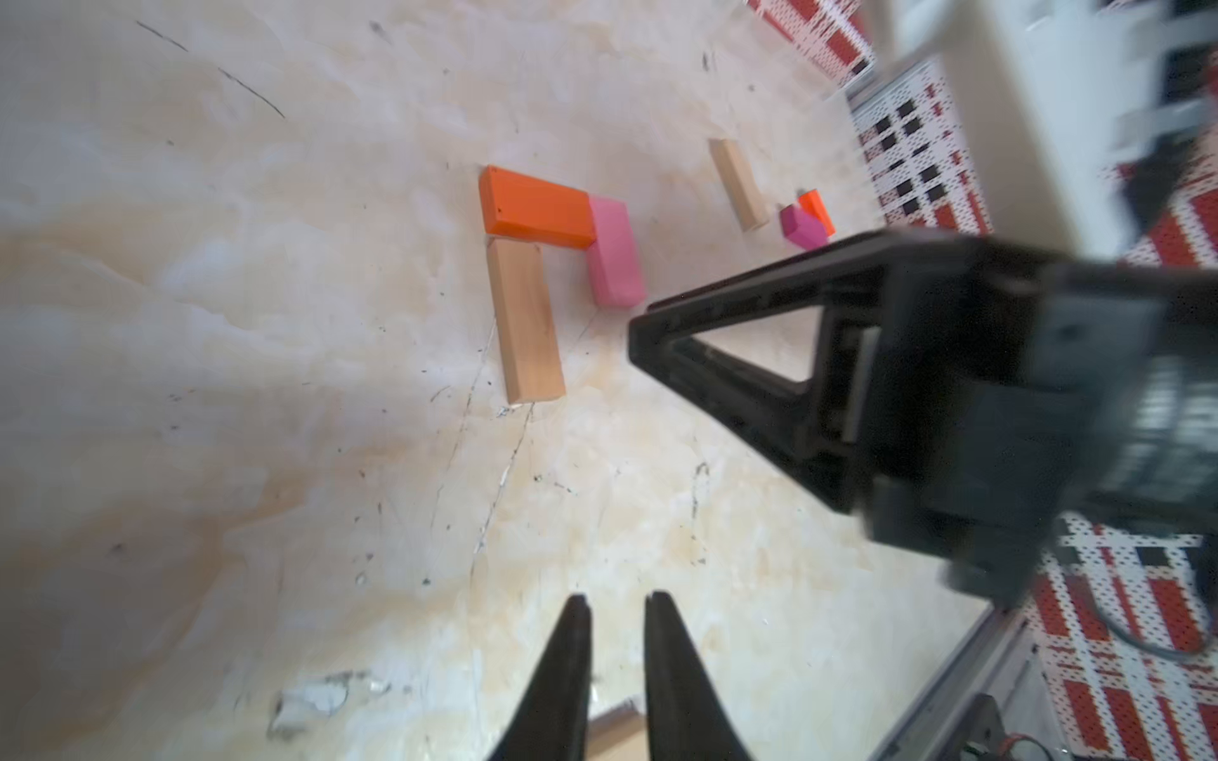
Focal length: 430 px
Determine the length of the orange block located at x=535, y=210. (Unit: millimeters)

62 mm

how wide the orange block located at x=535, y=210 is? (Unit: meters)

0.032 m

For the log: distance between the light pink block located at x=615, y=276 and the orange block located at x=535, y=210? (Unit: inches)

2.2 in

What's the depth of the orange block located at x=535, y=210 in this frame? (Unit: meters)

0.224 m

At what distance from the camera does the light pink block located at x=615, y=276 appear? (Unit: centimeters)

24.6 cm

